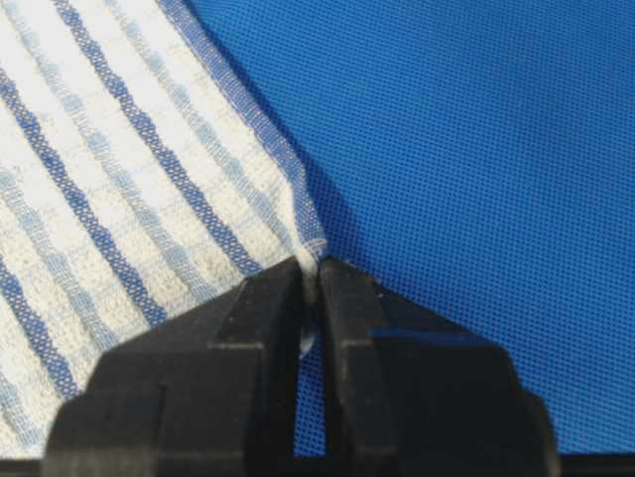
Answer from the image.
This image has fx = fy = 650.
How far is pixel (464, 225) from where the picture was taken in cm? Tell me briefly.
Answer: That's 16.2 centimetres.
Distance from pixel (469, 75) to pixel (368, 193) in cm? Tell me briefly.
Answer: They're about 4.4 centimetres apart.
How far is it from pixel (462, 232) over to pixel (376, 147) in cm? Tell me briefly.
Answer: 3.1 centimetres or so.
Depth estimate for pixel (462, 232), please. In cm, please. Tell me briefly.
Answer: Around 16.2 centimetres.
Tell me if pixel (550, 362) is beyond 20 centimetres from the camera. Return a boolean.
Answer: false
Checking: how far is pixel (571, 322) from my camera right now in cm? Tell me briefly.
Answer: I'd say 15.7 centimetres.
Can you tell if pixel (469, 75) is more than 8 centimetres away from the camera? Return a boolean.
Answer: true
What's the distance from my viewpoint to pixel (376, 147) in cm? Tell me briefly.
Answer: The depth is 16.7 centimetres.
